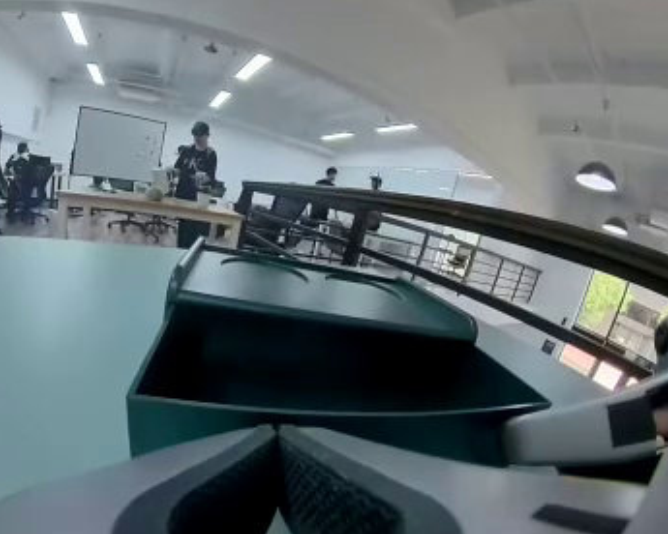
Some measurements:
1. i need the depth for the surface at x=324, y=403
(1) 20 cm
(2) 40 cm
(3) 80 cm
(4) 160 cm
1
2. Which is closest to the camera between the surface at x=130, y=237 and the surface at x=171, y=144?
(1) the surface at x=171, y=144
(2) the surface at x=130, y=237
2
3. I want to know how far the surface at x=206, y=327 is from the camera.
(1) 30 cm
(2) 17 cm
2
